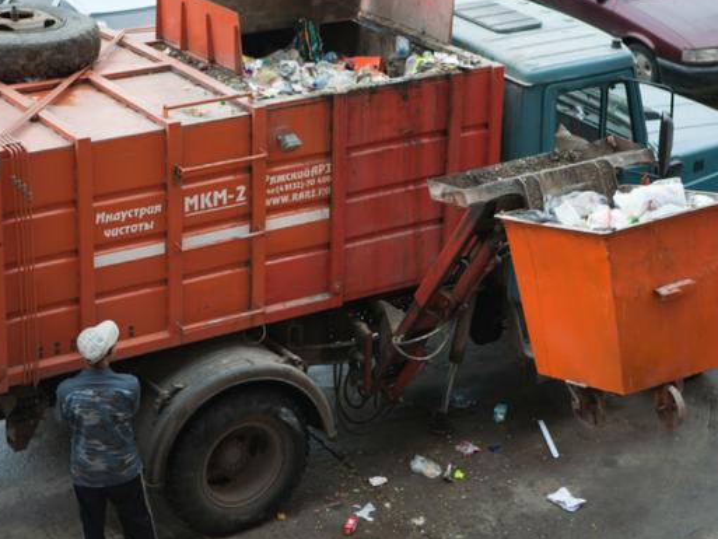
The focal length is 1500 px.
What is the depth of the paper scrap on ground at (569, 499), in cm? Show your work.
Opposite edges: (546, 496), (586, 502)
Physical size ≈ 23.1 cm
Size in the image = √((586 − 546)² + (502 − 496)²) = 40 px
Distance from the camera = focal length × physical size ÷ size in the image = 1500 × 23.1 ÷ 40 = 866.2 cm
